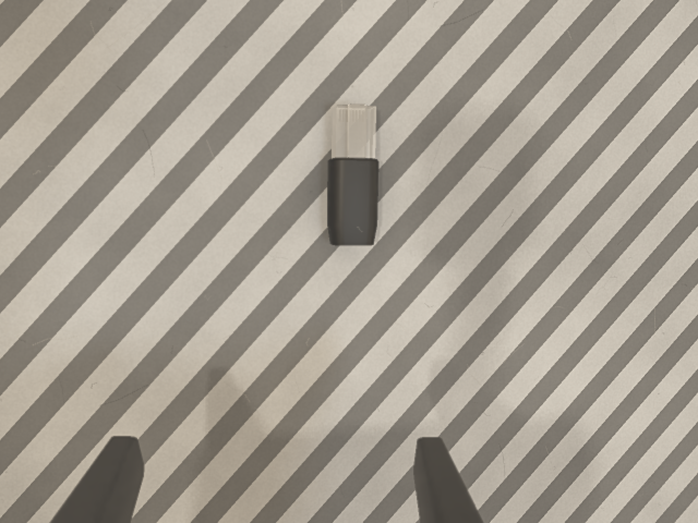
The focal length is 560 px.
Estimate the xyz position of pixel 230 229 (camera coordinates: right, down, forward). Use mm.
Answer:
(-35, -10, 166)

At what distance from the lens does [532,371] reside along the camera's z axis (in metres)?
0.193

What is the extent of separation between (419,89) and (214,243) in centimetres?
7.7

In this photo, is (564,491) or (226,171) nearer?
(226,171)

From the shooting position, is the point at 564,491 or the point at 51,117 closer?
the point at 51,117

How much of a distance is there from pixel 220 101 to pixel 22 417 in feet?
0.354

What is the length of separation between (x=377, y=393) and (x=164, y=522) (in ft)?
0.254

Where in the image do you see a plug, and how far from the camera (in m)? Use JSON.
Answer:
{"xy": [352, 177], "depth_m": 0.160}

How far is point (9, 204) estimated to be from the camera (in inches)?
5.98

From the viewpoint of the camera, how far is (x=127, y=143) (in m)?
0.156

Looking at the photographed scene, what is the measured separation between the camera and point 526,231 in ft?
0.610

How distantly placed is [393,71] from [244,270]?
0.075 m

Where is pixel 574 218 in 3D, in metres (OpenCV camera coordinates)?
(0.074, -0.014, 0.189)

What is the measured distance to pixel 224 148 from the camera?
0.162 meters

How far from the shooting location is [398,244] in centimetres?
17.7

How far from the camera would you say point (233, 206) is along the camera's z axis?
0.541 feet

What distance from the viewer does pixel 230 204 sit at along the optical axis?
16.5 centimetres
